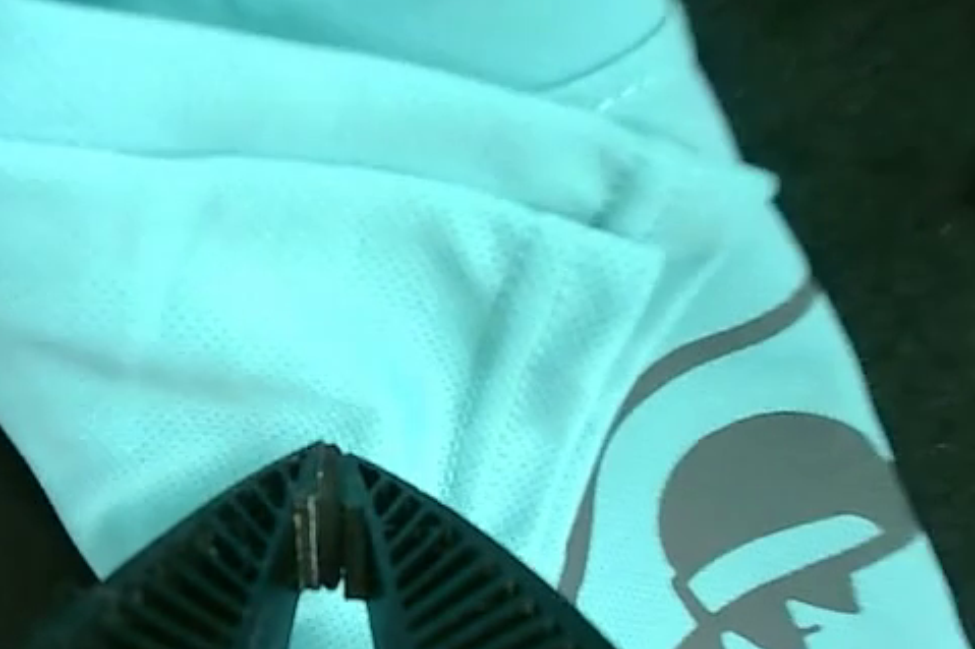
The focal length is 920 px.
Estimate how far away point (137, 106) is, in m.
0.13
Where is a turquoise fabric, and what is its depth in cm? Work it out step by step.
Position in the image: (233, 261)
Edge pixels: (46, 491), (763, 171)
Size in the image = sqrt((763 - 46)**2 + (491 - 171)**2) = 785 px
Real size ~ 12.1 cm
Distance = focal length * real size / size in the image = 920 * 12.1 / 785 = 14.2 cm
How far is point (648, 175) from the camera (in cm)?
13.5
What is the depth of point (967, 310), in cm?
15.3
